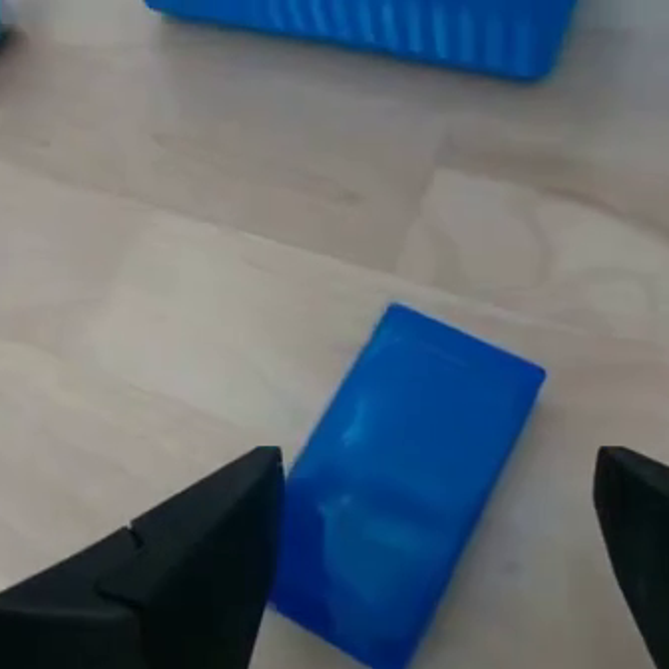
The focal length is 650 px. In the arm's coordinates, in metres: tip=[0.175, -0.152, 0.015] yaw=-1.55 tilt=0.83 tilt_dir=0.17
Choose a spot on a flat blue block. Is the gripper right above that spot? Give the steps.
Flat blue block: at (413, 484)
Where the gripper would land: (440, 479)
Error right in the image ≈ -0.005 m
Error up in the image ≈ -0.001 m
Image right, in the arm's axes = (cos(yaw), sin(yaw)) = (cos(-1.55), sin(-1.55)) = (0.021, -1.000)
Image up, in the arm's axes = (-sin(yaw), cos(yaw)) = (1.000, 0.021)
Move = error right × image right + error up × image up = -0.005 × (0.021, -1.000) + (-0.001) × (1.000, 0.021) = (-0.001, 0.005) m
Goal = tip + move = (0.175, -0.152) + (-0.001, 0.005) = (0.174, -0.147) m
Length of the move = √((-0.001)² + 0.005²) = 0.005 m
Lined up (within 0.02 m)? 0.005 < 0.02, so yes
